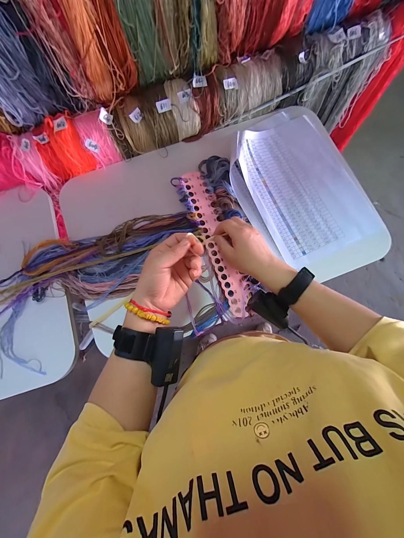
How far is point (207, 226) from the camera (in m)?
0.401
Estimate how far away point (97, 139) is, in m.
0.392
